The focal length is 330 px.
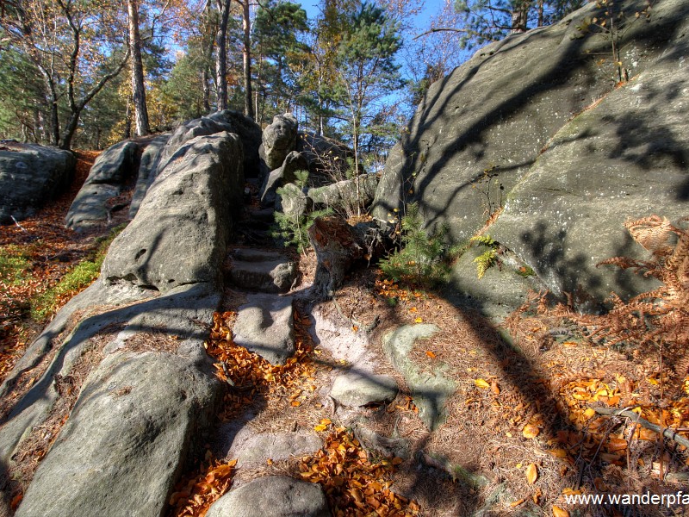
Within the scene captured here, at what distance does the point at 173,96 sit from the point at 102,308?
79.2 feet

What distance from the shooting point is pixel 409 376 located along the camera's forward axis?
355 cm

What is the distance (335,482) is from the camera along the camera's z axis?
9.10 feet

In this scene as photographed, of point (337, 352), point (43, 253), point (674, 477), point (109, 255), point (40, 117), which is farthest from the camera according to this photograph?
point (40, 117)

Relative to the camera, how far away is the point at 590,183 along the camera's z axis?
3744 millimetres

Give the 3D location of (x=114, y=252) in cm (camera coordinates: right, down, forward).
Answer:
(-376, -10, 565)

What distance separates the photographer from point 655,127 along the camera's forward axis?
3.62 meters

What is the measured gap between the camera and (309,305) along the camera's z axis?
5.20m

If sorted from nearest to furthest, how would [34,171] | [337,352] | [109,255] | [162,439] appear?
[162,439]
[337,352]
[109,255]
[34,171]

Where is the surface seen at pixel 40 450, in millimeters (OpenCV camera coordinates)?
(-2898, 1840, 3334)

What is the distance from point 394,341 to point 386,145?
727cm

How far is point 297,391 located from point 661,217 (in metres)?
4.12

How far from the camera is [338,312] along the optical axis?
4.91 m

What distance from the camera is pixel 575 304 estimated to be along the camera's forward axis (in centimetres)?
326

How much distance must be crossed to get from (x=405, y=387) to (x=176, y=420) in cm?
223

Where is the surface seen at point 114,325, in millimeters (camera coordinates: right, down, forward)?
(-2955, 863, 4433)

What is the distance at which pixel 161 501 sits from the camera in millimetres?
2653

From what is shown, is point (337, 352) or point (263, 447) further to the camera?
point (337, 352)

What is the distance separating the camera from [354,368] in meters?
4.06

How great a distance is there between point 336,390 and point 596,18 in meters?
7.04

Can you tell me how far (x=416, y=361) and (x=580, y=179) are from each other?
2.95m

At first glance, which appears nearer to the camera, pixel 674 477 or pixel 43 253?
pixel 674 477

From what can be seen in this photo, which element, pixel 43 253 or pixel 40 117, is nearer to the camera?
pixel 43 253
